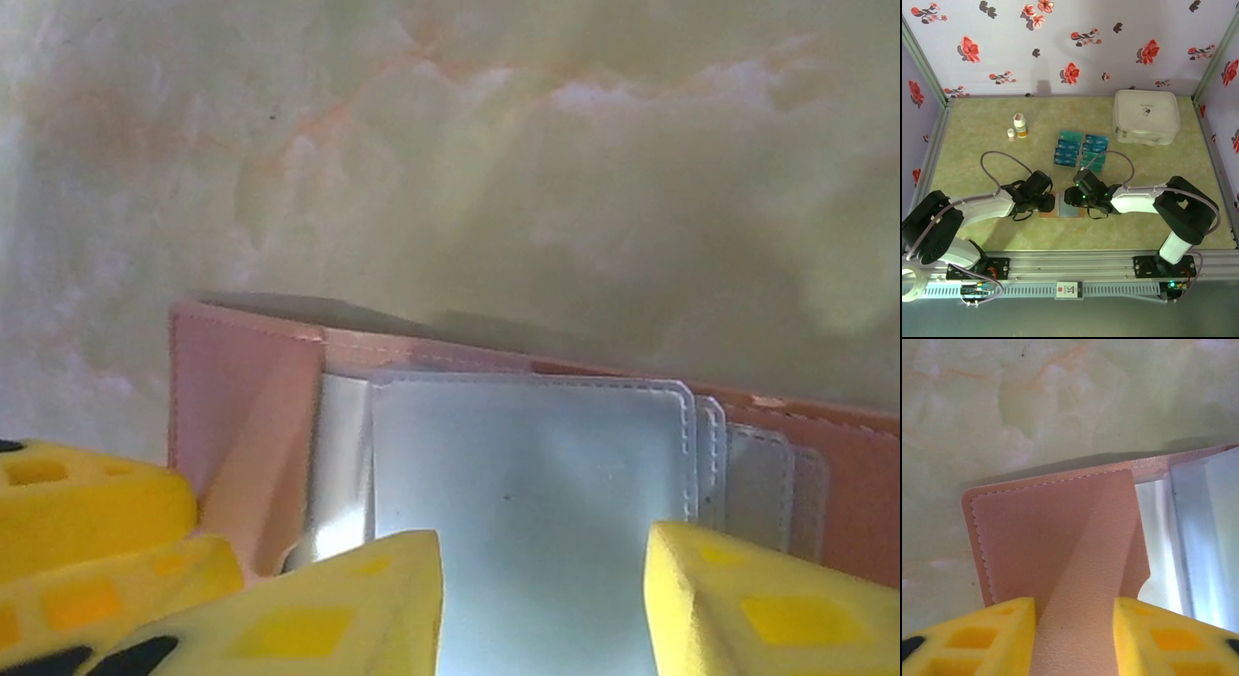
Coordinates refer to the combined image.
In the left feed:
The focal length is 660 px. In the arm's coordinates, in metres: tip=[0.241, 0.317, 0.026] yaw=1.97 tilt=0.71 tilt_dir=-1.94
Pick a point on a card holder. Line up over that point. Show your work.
Card holder: at (869, 475)
Spot straight below the gripper: (572, 540)
Offset right in the image ~ 0.041 m
Offset up in the image ~ 0.012 m
Image right, in the arm's axes = (cos(yaw), sin(yaw)) = (cos(1.97), sin(1.97)) = (-0.389, 0.921)
Image up, in the arm's axes = (-sin(yaw), cos(yaw)) = (-0.921, -0.389)
Move = offset right * image right + offset up * image up = 0.041 * (-0.389, 0.921) + 0.012 * (-0.921, -0.389) = (-0.027, 0.033) m
New position = tip + move = (0.241, 0.317) + (-0.027, 0.033) = (0.214, 0.350) m
Length of the move = sqrt((-0.027)**2 + 0.033**2) = 0.043 m
Lined up before the move (within 0.02 m)? 0.043 >= 0.02, so no
